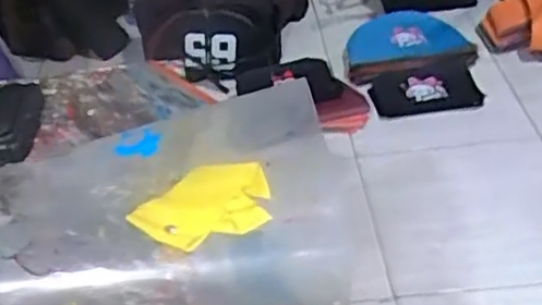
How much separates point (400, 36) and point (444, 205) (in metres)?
0.46

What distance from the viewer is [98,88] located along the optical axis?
0.69m

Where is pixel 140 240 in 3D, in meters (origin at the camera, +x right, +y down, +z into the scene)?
(-0.103, 0.069, 0.557)

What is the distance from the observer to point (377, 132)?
5.048 ft

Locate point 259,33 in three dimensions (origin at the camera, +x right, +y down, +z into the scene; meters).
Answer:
(-0.030, -0.274, 1.664)

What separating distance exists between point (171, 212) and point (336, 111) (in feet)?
3.32

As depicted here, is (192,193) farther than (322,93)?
No

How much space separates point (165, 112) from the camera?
2.150 feet

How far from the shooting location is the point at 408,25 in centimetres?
173.7

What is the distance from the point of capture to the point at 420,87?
1.62 meters

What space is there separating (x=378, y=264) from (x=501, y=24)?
698 millimetres

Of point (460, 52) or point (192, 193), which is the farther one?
point (460, 52)

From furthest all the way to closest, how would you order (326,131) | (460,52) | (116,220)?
(460,52) → (326,131) → (116,220)

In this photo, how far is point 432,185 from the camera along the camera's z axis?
145.2cm

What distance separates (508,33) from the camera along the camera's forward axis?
1680mm

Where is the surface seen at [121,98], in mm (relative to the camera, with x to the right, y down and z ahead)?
(-141, -51, 671)

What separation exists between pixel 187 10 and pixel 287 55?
255 millimetres

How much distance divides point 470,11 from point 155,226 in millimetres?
1447

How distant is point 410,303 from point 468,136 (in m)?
0.45

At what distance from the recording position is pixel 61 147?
66.3cm

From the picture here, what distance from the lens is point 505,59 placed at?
167.1 centimetres

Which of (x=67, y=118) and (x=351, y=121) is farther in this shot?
(x=351, y=121)

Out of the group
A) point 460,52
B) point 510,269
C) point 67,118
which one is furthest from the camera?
point 460,52
